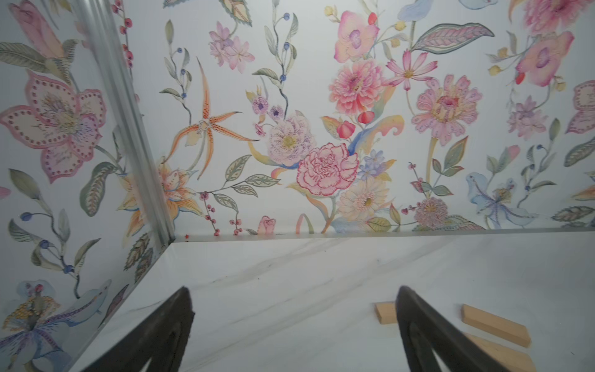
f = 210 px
[request] If the picture were gradually cropped from its left side, which of the bare block at (385, 307) or the plain wood block at (511, 331) would survive longer?
[reply] the plain wood block
[request] Which appears later when sweeping across the photo from left to right, the plain wood block at (511, 331) or the bare block at (385, 307)?
[reply] the plain wood block
